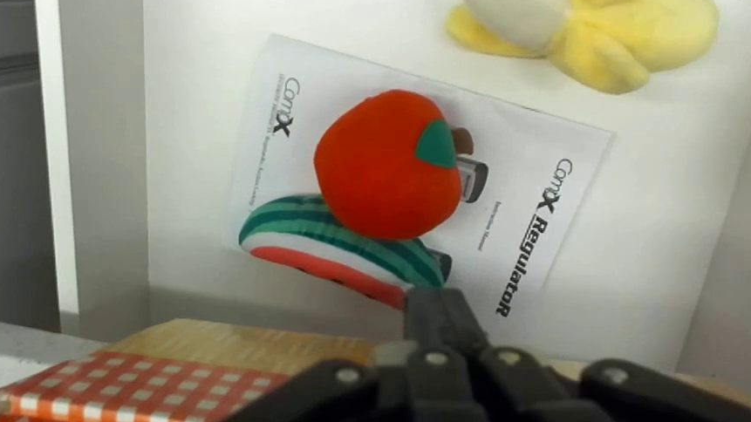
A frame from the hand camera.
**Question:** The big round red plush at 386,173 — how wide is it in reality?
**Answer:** About 0.073 meters

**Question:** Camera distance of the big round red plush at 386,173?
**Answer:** About 0.325 meters

